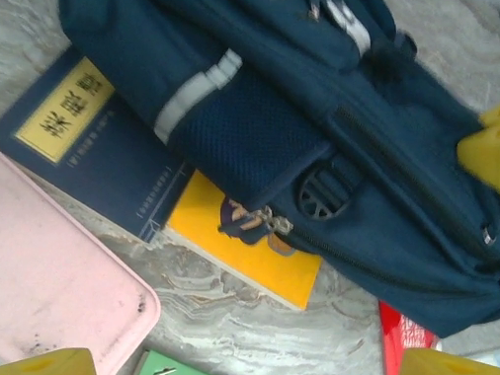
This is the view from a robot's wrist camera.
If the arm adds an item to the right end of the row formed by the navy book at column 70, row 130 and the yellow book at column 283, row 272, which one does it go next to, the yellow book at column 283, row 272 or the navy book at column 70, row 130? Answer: the yellow book
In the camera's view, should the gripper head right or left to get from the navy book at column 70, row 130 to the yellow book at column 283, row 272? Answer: right
